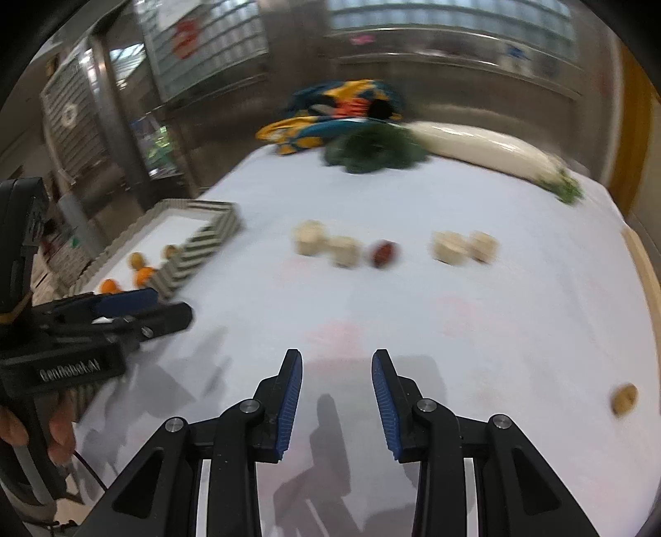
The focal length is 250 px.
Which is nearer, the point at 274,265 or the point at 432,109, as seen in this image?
the point at 274,265

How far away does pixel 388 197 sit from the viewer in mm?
300

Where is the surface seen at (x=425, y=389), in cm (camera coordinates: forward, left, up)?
(14.5, -5.8, -6.1)

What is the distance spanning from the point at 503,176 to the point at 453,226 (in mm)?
206

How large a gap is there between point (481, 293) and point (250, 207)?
31.7 cm

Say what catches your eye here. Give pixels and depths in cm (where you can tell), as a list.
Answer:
- dark red fruit (384, 254): 21.3 cm
- small brown fruit (624, 398)

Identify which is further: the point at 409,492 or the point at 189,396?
the point at 189,396

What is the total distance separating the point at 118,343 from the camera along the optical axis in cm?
8.2

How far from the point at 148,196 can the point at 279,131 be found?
5.536ft

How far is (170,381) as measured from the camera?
17.2 centimetres

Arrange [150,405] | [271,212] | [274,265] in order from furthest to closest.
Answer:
1. [271,212]
2. [274,265]
3. [150,405]

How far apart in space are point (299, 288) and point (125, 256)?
355 mm

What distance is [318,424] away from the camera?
14.2cm

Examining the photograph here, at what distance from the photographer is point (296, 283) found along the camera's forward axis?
0.735ft

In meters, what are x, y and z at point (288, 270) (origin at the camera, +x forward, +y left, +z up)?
(0.237, 0.041, 0.022)

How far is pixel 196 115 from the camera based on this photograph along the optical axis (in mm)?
735

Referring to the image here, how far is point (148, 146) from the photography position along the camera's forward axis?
1604 millimetres

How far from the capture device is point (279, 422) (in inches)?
2.85
